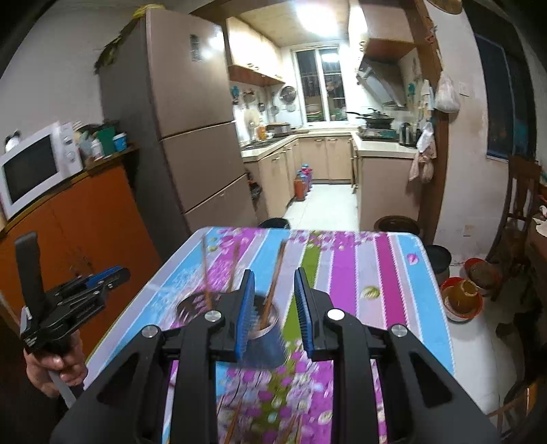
<question>What is the distance between the camera and the blue utensil holder at pixel (265,345)? Use centimeters.</question>
<answer>Around 24.5 cm.</answer>
<question>Give an estimate of the distance between the blue utensil holder at pixel (265,345) and the point at (414,196). Use centimeters.</question>
<answer>roughly 164.6 cm</answer>
<question>Which is at a greater distance from the camera, the point at (113,292) or the point at (318,101)?</question>
<answer>The point at (318,101) is farther.</answer>
<question>Give me the difference in range between the point at (344,55) and the point at (414,196), the first being farther. Use centimeters.</question>
<answer>by 95.3 cm</answer>
<question>what depth is the point at (414,112) at
Use centimeters.</question>
<answer>It's 131.0 cm away.</answer>
<question>The point at (231,384) — depth? Use centimeters.</question>
<answer>Close to 27.9 cm.</answer>
